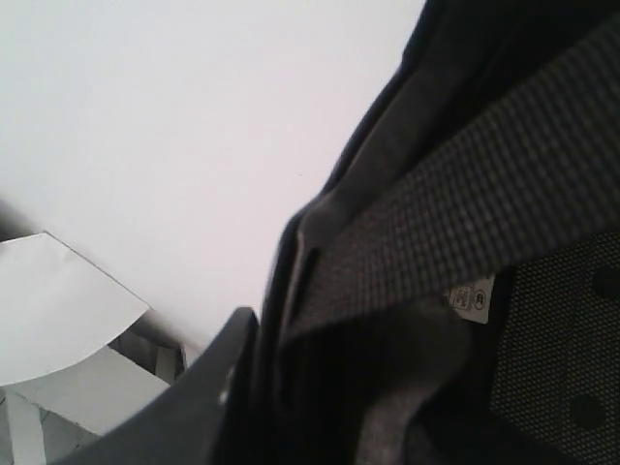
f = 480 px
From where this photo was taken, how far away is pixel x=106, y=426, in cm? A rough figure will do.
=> 205 cm.
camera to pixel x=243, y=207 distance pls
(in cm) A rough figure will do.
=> 92 cm.
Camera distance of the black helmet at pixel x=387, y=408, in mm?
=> 77 mm.
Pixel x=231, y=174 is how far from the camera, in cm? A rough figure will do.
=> 84 cm.
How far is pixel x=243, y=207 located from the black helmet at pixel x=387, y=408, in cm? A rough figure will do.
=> 85 cm.
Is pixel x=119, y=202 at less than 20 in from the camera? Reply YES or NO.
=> NO.
